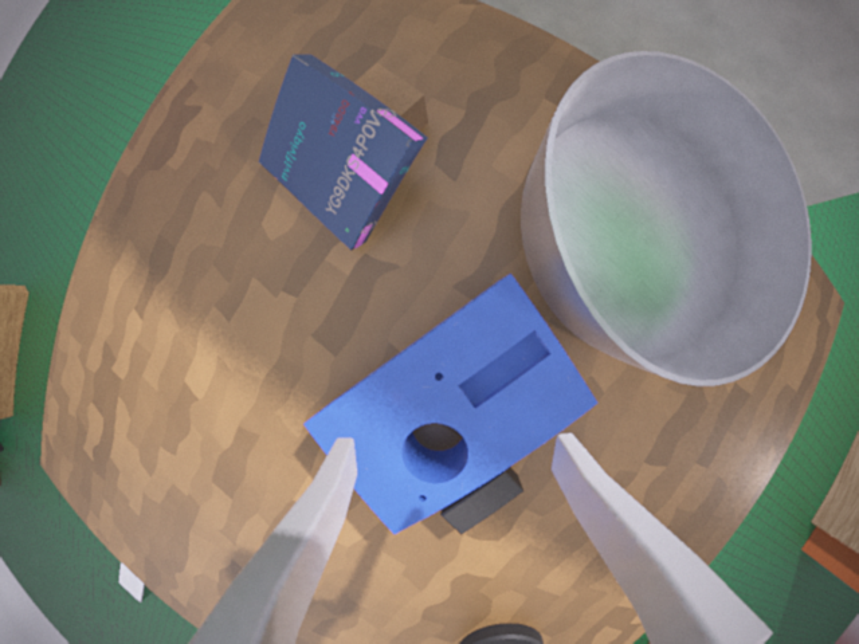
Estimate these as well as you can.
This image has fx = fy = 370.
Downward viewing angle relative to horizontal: 86°
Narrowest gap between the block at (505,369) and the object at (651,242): 1.6 centimetres
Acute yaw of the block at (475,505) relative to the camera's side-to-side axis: 41°
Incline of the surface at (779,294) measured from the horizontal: 89°
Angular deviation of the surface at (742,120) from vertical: 1°
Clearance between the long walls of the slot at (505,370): 1.8 centimetres
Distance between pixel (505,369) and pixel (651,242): 15.9 centimetres
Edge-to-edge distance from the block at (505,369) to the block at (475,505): 1.1 centimetres
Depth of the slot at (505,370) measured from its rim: 0.9 centimetres
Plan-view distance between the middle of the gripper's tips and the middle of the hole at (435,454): 4.1 centimetres
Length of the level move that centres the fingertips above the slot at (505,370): 3.1 centimetres
